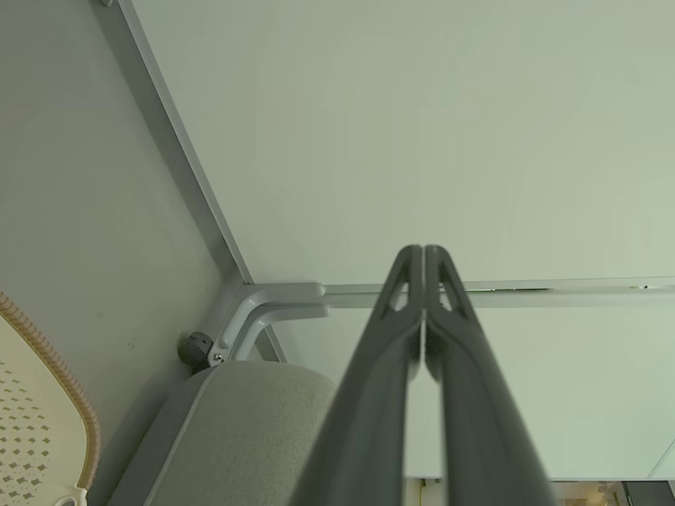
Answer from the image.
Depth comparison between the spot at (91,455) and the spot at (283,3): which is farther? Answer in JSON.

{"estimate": "spot at (283,3)"}

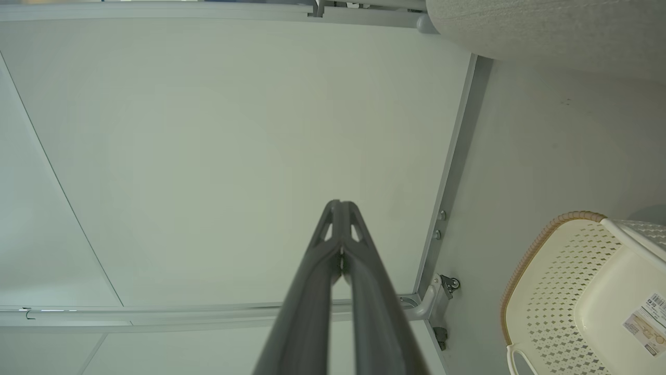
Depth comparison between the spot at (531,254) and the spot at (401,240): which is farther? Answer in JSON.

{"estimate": "spot at (401,240)"}

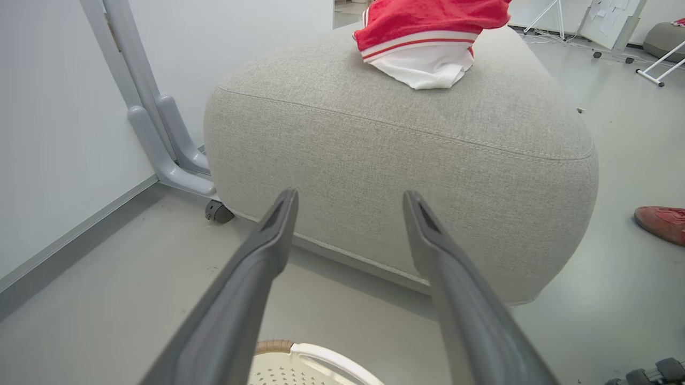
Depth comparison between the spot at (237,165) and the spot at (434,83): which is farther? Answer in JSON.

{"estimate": "spot at (237,165)"}

